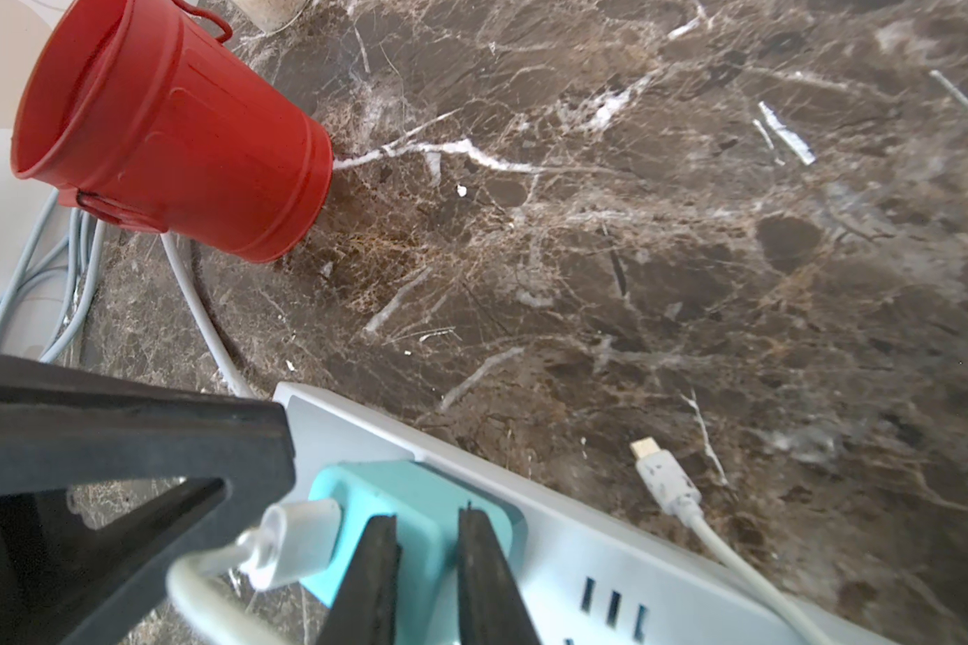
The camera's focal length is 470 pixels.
Suppose the image were accidentally flipped horizontally. Would the white power strip then show up to the right or left of the teal charger?
[a] left
[b] right
[a]
Going to the teal charger after the white power strip, would the gripper head right or left?
[a] left
[b] right
[a]
